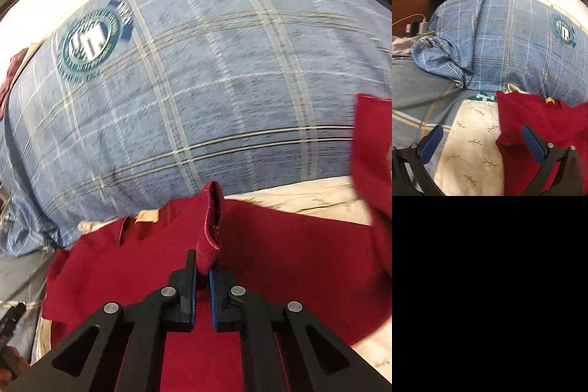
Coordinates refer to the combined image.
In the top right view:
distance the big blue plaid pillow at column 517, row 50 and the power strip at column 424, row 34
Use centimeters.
36.9 cm

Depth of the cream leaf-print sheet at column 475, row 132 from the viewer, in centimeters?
17.8 cm

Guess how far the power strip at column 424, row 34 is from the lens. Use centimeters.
23.7 cm

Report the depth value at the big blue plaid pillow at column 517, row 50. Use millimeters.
259 mm

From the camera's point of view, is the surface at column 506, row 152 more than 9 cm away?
Yes

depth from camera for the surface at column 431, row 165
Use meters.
0.110 m

